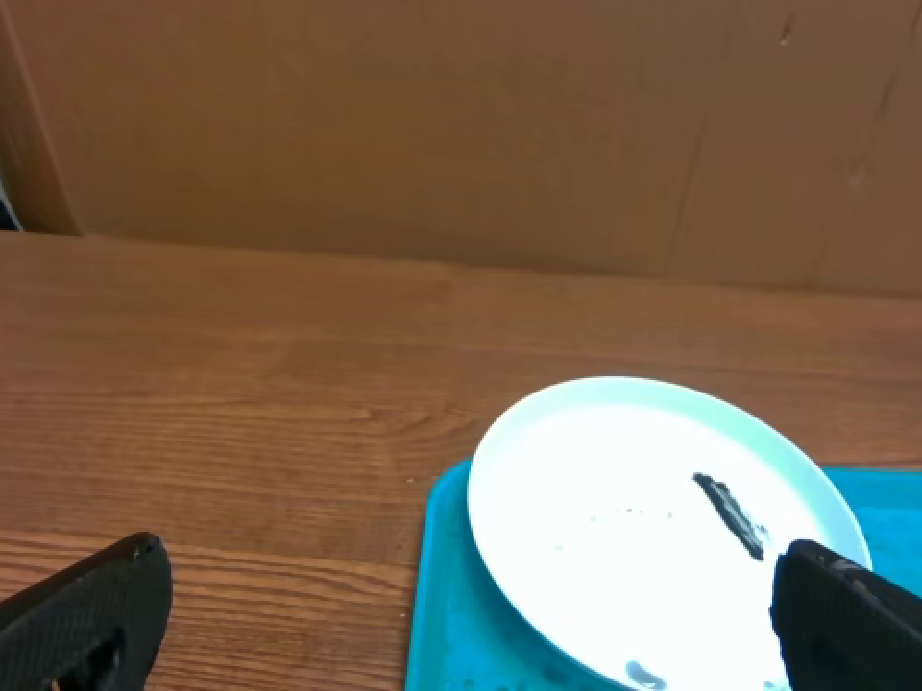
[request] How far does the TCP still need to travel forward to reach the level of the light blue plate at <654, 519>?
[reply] 0.170 meters.
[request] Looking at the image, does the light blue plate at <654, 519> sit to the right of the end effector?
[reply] Yes.
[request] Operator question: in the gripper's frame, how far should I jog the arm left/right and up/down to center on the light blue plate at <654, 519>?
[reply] Right: 0.090 meters, down: 0.141 meters.
